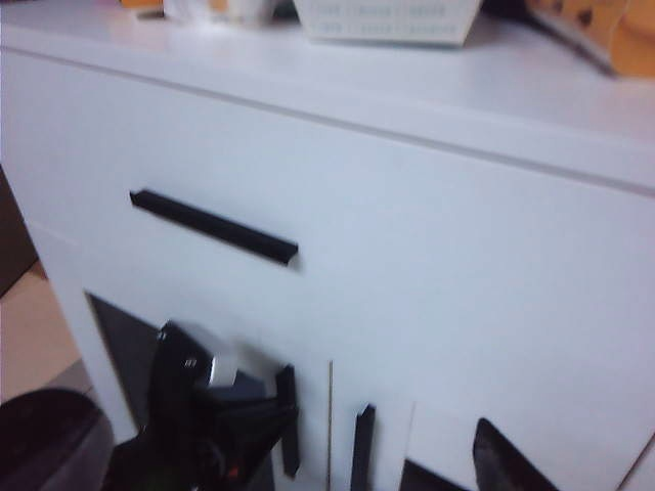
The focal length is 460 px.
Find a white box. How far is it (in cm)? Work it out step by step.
Location: (389, 20)
Endpoints: (300, 23), (473, 23)
Size in pixels = 473 - 300 = 173 px
True size ≈ 11.1 cm
Depth = focal length * true size / size in pixels = 460 * 11.1 / 173 = 29.5 cm
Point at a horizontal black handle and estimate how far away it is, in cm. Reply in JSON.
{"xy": [210, 226], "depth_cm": 33.4}
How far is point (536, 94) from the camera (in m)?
0.23
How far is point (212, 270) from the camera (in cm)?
38.1
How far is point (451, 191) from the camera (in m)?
0.23
